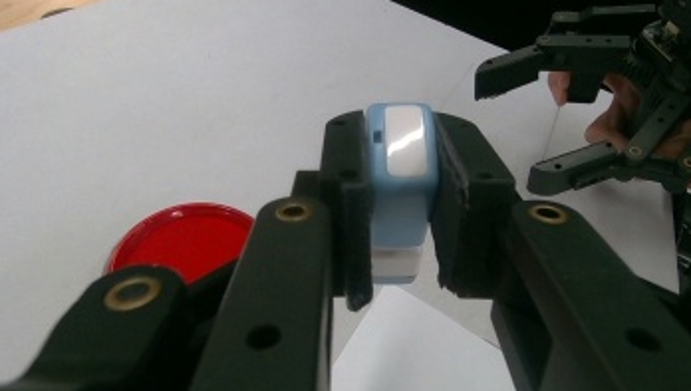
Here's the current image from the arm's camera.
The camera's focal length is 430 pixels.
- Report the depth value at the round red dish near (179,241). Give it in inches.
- 8.5 inches
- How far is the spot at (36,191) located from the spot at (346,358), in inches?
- 7.3 inches
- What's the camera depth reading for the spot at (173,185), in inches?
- 10.0 inches
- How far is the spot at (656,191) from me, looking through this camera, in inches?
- 13.3 inches
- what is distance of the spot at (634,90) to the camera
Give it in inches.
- 10.0 inches
